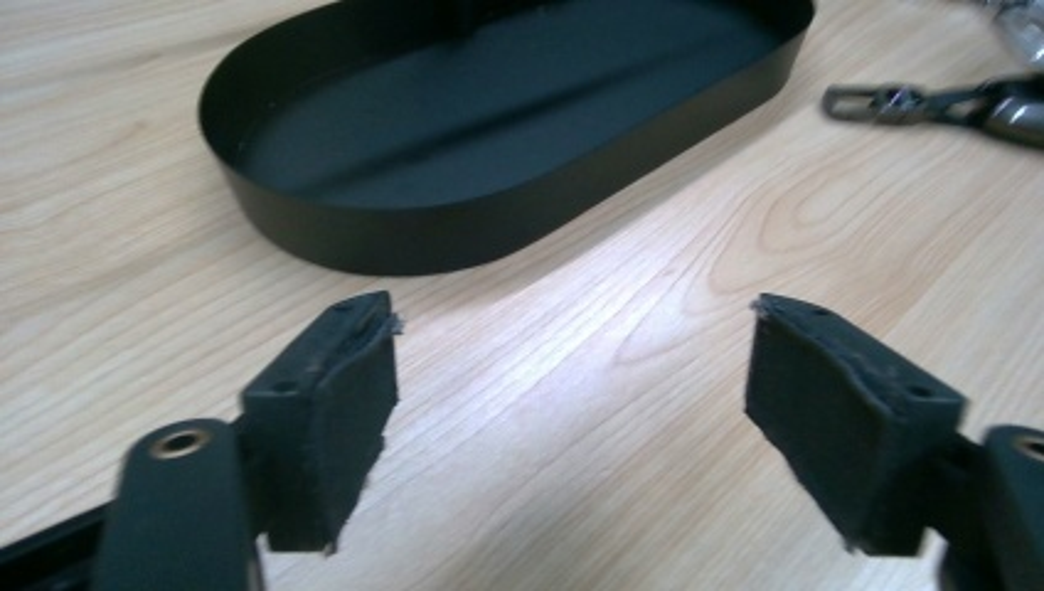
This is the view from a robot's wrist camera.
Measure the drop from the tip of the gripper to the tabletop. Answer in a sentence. To bring its tips level with the tabletop, the hand must descend 4.5 cm.
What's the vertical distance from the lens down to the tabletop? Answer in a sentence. The lens's height over the tabletop is 13.6 cm.
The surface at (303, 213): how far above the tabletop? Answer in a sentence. Relative to the tabletop, the height of the surface at (303, 213) is 2.4 cm.
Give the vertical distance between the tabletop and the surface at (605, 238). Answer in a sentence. Measured up from the tabletop, the surface at (605, 238) is at 0.0 cm.
